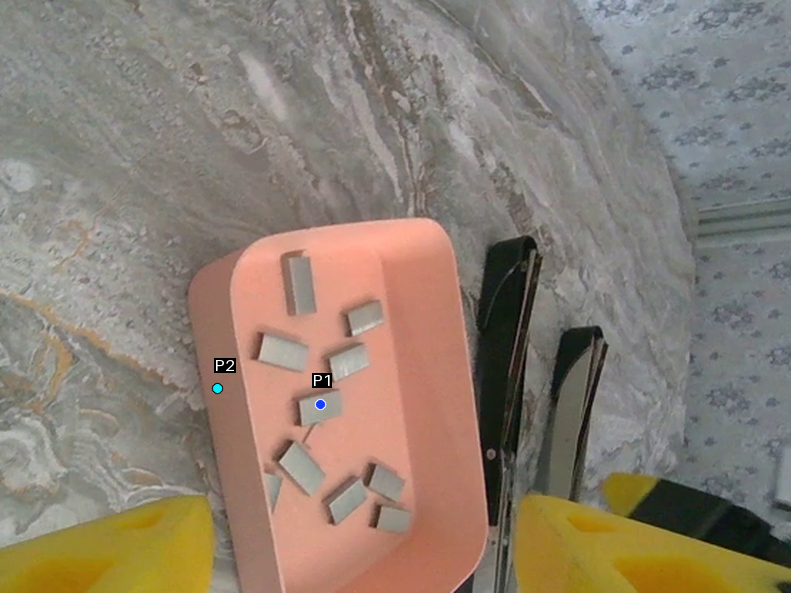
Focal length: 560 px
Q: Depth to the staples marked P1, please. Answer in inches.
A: approx. 10.4 inches
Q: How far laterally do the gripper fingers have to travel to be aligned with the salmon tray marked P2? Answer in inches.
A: left by 2.2 inches
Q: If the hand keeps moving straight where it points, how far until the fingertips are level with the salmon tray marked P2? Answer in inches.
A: approx. 4.4 inches
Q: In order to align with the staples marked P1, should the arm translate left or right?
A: left
